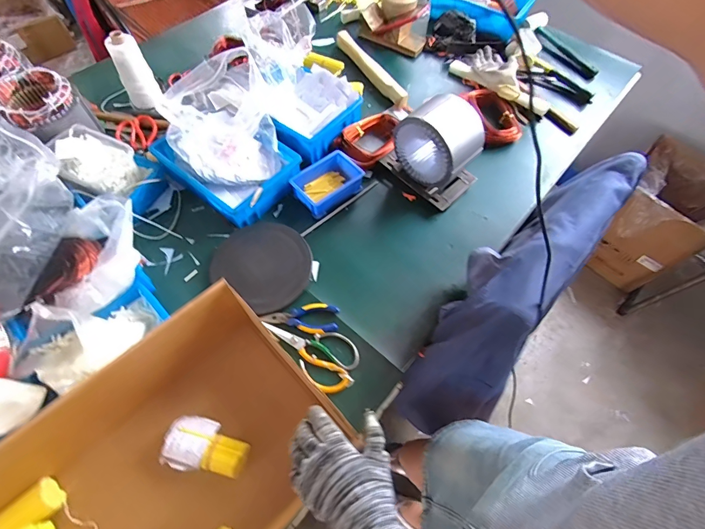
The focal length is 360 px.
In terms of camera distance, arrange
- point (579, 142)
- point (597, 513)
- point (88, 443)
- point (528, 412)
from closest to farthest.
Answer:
point (597, 513), point (88, 443), point (579, 142), point (528, 412)

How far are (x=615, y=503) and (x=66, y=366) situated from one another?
646 millimetres

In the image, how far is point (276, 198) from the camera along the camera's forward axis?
0.786 meters

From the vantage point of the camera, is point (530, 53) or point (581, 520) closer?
point (581, 520)

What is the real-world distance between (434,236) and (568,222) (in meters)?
0.262

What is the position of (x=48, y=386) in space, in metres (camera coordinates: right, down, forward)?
(-0.444, 0.178, 0.532)

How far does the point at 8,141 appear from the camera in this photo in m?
0.518

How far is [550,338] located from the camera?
4.888 feet

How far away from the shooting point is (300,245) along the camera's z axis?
0.743m

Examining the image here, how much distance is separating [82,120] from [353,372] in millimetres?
764

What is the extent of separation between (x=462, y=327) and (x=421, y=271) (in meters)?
0.192

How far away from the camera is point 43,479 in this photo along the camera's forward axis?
1.730ft

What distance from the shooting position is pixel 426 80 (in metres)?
1.080

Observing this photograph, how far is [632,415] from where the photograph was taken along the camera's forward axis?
1.383 meters

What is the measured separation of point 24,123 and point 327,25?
0.831 m

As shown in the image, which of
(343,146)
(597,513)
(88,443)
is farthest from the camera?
(343,146)

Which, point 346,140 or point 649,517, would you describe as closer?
point 649,517

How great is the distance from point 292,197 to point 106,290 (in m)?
0.403

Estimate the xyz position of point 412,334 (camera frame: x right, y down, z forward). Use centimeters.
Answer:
(11.5, 13.6, 70.2)

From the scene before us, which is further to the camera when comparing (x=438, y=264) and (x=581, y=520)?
(x=438, y=264)

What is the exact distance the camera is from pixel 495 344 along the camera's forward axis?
594mm

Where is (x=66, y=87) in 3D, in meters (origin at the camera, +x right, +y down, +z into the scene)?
(-0.589, -0.364, 0.749)

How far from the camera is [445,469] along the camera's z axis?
642mm
